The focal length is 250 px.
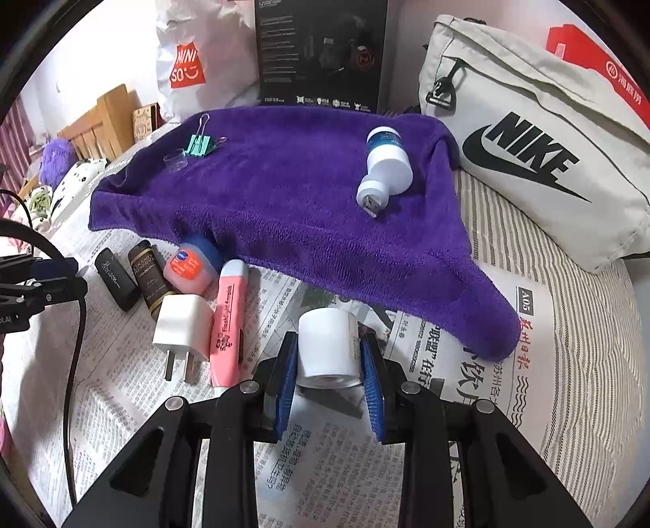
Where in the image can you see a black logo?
[528,134]

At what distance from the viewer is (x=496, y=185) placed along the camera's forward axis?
21.0 centimetres

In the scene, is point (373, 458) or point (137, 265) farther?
point (137, 265)

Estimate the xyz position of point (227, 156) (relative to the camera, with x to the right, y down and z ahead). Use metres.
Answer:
(-0.115, -0.134, 0.240)

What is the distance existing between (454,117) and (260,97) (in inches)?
13.20

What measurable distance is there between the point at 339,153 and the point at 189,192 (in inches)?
6.08

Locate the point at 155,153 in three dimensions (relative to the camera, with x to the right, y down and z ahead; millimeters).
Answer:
(-214, -151, 225)

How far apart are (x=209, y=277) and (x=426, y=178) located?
190mm

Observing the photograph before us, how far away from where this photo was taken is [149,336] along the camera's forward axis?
0.124 meters

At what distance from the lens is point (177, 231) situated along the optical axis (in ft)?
0.486

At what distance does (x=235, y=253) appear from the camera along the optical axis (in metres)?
0.148

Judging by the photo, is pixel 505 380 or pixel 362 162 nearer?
pixel 505 380

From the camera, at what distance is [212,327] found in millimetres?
122

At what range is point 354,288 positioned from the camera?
13.1 centimetres

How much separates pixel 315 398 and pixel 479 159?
262 millimetres

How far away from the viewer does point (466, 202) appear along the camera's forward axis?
0.678 feet

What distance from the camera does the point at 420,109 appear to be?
0.312 m
